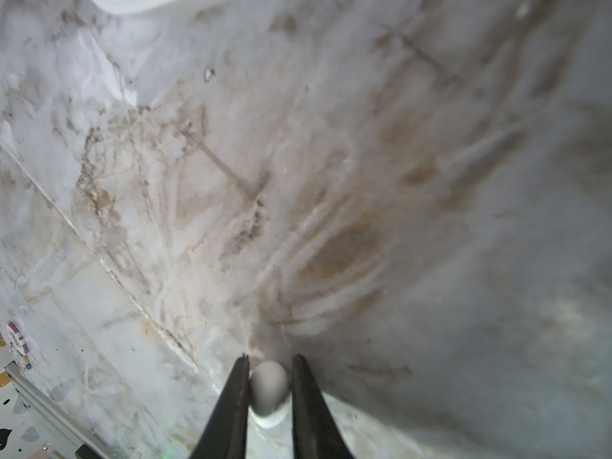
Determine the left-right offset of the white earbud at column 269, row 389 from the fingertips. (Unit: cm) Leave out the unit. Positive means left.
0.1

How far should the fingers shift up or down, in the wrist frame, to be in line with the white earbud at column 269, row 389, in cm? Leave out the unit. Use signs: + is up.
-0.3

